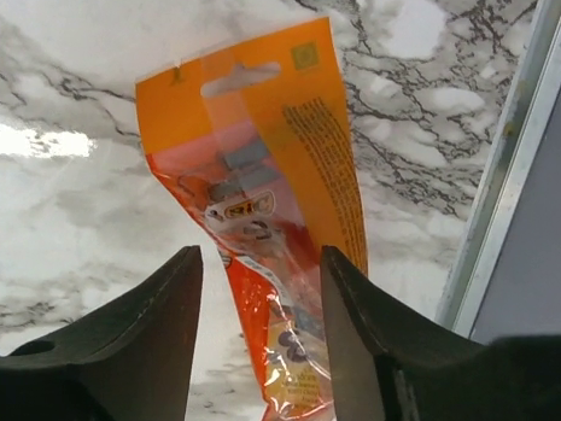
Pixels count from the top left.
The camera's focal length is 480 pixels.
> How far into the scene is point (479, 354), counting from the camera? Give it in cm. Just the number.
4.1
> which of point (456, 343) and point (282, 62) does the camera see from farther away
point (282, 62)
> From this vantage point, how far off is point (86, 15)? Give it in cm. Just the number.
15.0
